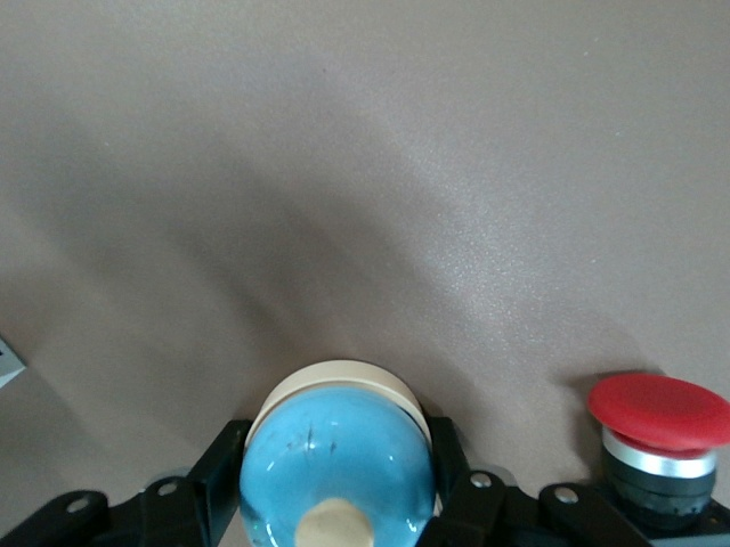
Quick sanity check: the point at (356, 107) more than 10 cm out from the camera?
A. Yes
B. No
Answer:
A
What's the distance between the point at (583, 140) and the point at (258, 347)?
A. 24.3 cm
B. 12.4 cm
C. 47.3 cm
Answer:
B
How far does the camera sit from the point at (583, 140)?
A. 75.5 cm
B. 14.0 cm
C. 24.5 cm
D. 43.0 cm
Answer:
B
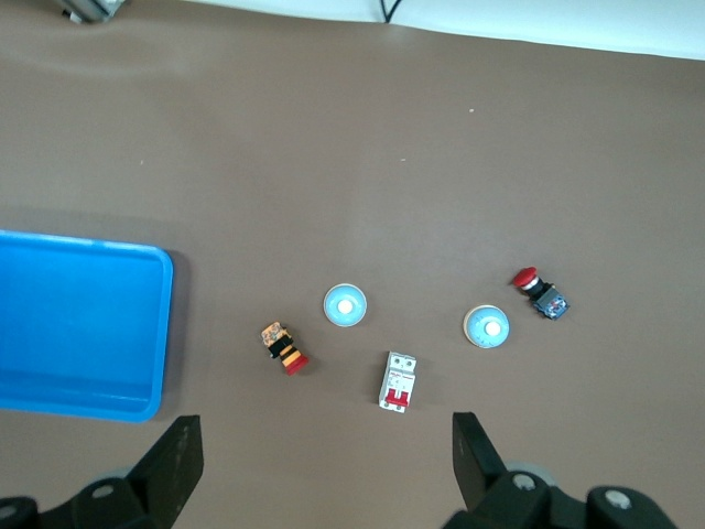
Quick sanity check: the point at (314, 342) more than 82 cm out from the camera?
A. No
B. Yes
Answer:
A
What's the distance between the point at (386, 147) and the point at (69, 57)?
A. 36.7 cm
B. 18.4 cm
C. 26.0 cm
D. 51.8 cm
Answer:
D
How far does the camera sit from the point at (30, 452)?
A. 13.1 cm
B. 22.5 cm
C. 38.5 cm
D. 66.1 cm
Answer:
D
